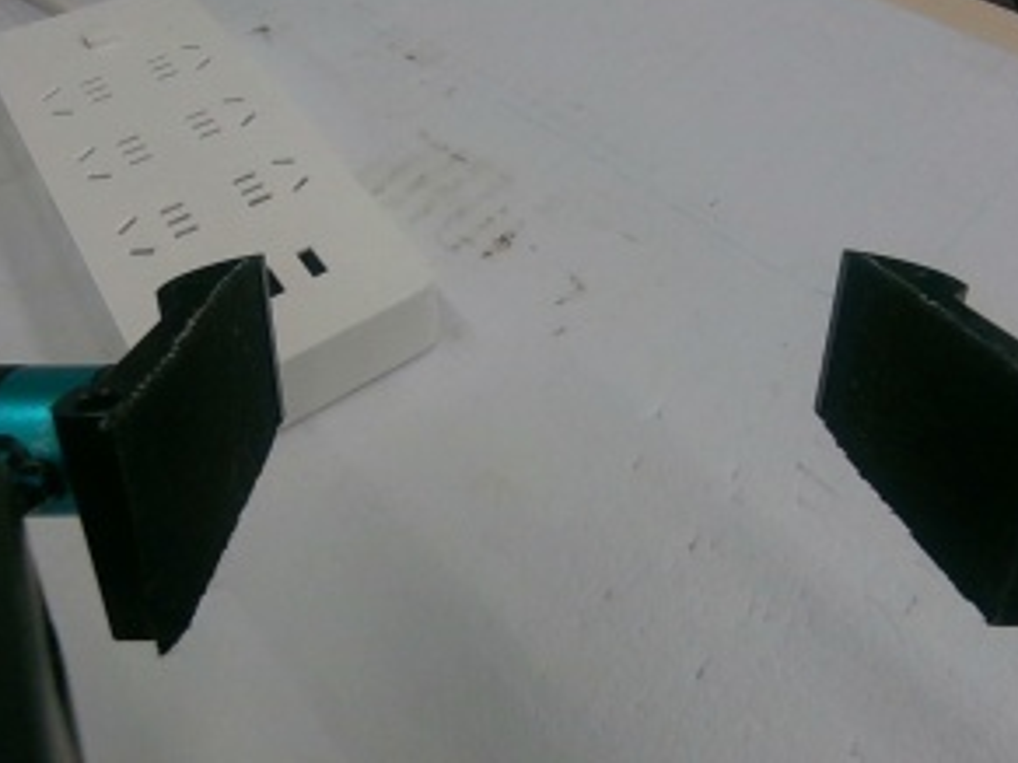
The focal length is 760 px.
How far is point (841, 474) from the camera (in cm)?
21.9
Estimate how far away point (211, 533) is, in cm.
8.9
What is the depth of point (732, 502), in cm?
21.3
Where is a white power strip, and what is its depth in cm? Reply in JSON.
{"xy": [194, 176], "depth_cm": 25.1}
